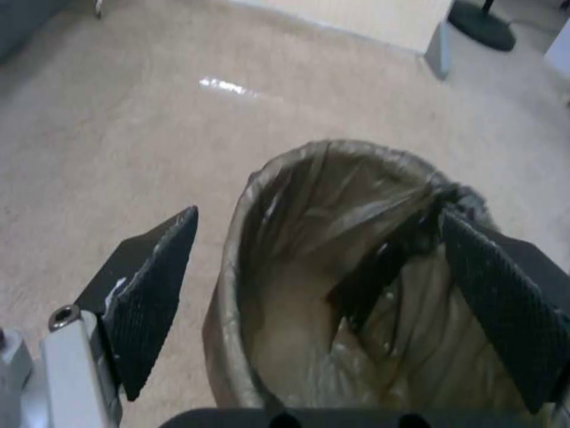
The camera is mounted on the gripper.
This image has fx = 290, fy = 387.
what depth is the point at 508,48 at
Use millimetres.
1319 mm

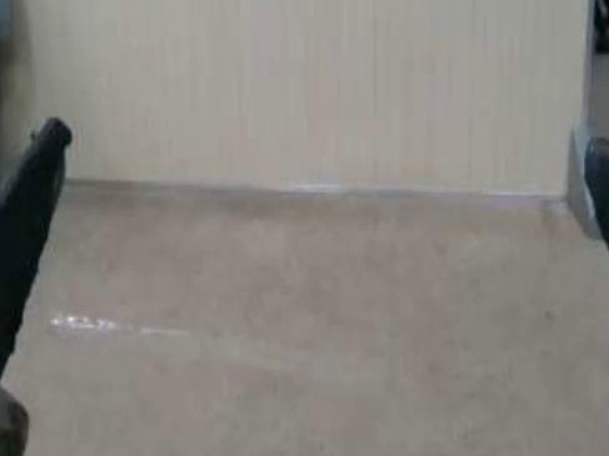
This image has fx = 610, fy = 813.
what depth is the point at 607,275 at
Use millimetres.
922 mm

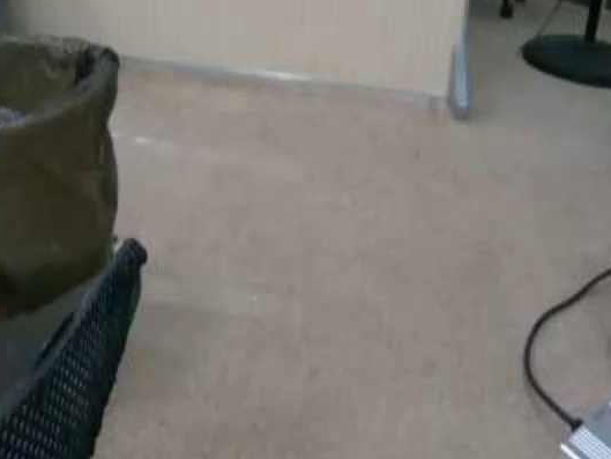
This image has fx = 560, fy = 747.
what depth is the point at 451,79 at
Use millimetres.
1419 mm

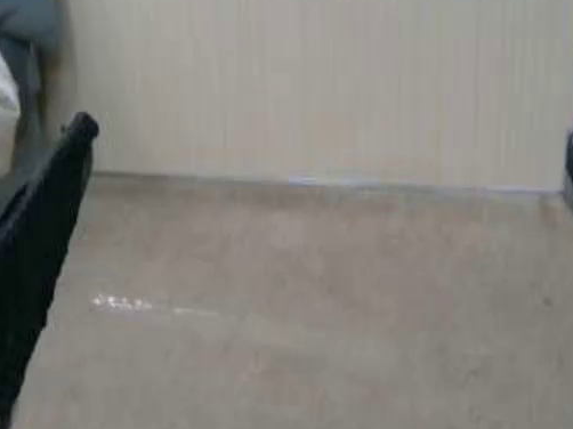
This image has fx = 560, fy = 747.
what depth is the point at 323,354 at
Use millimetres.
765 mm

